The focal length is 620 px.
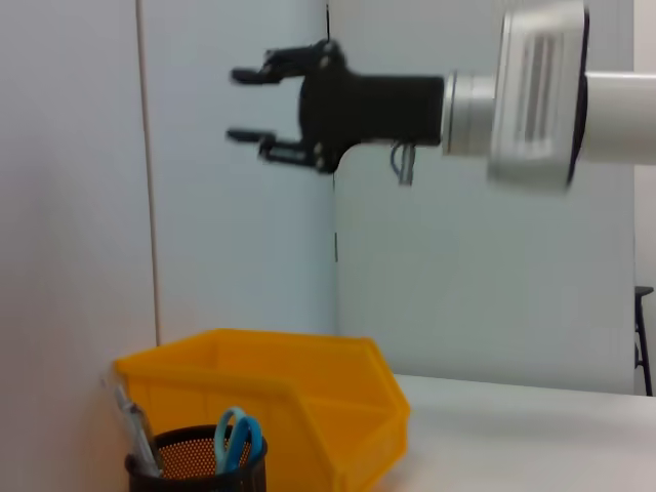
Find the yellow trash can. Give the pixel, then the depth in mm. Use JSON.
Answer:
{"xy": [286, 400], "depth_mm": 456}

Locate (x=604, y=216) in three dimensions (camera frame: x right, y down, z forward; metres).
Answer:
(0.353, -0.040, 0.786)

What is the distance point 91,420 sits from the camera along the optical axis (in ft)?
1.703

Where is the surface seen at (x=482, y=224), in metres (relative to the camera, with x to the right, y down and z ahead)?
(0.219, -0.032, 0.851)

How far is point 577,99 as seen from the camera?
0.411 meters

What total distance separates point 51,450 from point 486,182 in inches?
23.98

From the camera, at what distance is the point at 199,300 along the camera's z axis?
0.644 meters

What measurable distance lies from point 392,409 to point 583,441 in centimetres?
21.9

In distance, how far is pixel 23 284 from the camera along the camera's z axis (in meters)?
0.464

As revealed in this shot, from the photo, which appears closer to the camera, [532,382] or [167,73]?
[167,73]

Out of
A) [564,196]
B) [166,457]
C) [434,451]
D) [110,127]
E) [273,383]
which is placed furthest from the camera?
[564,196]

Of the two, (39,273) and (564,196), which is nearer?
(39,273)

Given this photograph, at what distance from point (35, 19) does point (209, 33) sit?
0.695 feet

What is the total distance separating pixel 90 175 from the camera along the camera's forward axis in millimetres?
515

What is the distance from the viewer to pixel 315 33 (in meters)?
0.868

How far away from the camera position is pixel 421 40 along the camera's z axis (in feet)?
2.798

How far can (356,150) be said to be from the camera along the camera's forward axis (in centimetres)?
91.4

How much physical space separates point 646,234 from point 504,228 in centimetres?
190.1
